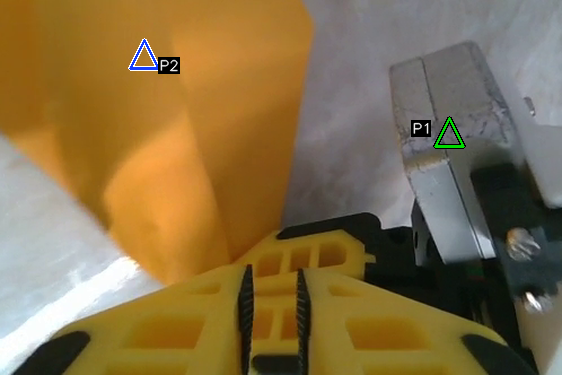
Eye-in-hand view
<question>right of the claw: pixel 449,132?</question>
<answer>yes</answer>
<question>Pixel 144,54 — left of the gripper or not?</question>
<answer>yes</answer>
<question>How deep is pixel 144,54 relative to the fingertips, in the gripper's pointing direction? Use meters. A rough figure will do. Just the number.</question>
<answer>0.06</answer>
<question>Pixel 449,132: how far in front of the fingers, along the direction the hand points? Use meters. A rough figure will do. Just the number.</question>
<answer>0.01</answer>
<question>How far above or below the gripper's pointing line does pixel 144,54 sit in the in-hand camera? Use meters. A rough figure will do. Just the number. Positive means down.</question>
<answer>-0.03</answer>
